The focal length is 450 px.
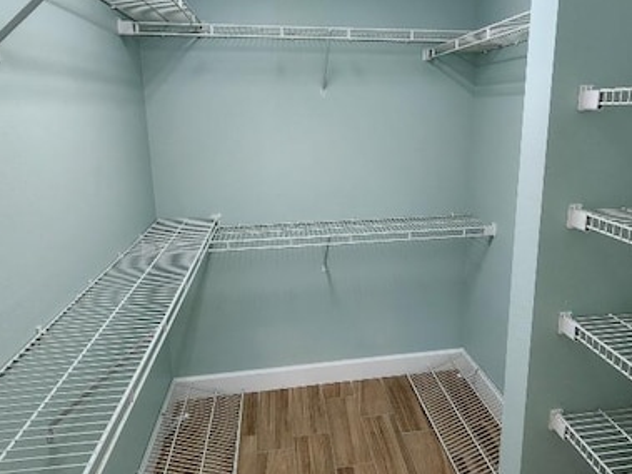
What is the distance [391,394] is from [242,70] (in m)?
1.81

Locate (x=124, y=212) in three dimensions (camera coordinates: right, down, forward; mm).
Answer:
(-720, -100, 1753)

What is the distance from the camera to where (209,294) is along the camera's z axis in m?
2.34

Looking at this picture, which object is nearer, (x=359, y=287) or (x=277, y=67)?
(x=277, y=67)

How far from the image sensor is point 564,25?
3.24 feet

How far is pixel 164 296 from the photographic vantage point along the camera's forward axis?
1.39 m

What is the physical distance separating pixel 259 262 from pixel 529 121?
1.52 meters

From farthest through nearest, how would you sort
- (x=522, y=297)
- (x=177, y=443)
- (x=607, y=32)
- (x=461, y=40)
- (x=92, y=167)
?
(x=177, y=443) > (x=461, y=40) > (x=92, y=167) > (x=522, y=297) > (x=607, y=32)

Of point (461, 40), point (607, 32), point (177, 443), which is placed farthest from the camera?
point (177, 443)

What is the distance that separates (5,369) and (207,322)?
1.40m

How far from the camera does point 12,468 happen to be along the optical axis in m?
1.02

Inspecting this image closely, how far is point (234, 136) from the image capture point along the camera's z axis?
212 cm

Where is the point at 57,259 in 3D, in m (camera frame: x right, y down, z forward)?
(-0.67, 0.05, 1.23)

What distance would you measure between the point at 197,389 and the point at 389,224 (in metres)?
1.32

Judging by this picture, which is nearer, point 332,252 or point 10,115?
point 10,115

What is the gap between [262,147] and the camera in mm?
2151

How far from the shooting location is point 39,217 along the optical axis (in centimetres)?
114

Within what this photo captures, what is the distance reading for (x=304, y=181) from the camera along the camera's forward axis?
2.22m

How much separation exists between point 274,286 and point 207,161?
28.5 inches

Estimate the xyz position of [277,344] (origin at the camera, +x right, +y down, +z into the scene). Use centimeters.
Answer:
(-19, 57, 246)

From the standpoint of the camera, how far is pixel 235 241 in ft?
6.90

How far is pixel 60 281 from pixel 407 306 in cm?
174

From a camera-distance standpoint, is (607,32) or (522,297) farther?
(522,297)
